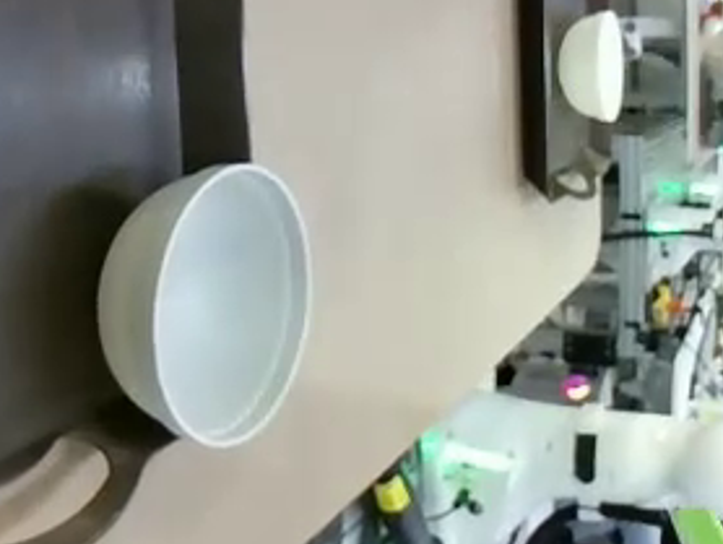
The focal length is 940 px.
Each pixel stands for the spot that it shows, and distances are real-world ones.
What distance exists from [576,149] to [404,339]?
0.404 m

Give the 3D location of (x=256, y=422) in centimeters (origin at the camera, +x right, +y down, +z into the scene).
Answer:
(-4.4, 6.3, 39.1)

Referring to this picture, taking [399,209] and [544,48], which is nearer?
[399,209]

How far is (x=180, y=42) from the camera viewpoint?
393 millimetres

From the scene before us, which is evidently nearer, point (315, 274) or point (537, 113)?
point (315, 274)

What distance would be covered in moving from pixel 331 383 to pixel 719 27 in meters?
2.089

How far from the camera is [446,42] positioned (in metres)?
0.646

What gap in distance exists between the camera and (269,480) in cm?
49.7

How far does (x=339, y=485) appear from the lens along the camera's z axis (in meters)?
0.569

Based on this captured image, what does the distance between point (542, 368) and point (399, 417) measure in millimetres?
2502

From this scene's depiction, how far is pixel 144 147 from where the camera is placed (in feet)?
1.256

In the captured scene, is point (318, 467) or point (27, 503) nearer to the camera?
point (27, 503)

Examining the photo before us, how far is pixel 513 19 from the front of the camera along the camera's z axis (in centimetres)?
77.2

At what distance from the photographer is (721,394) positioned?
2604mm

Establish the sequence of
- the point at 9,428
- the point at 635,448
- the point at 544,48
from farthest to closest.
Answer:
the point at 635,448, the point at 544,48, the point at 9,428

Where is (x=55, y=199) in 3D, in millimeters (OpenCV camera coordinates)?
(-114, -26, 340)

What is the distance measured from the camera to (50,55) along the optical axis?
1.075 ft

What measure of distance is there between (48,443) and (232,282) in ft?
0.362

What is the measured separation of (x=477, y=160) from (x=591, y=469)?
0.464 metres

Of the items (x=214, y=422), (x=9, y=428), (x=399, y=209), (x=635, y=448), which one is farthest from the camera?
(x=635, y=448)

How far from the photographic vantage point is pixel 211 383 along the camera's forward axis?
1.303 ft

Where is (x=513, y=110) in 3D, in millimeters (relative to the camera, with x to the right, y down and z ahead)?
(130, -136, 786)
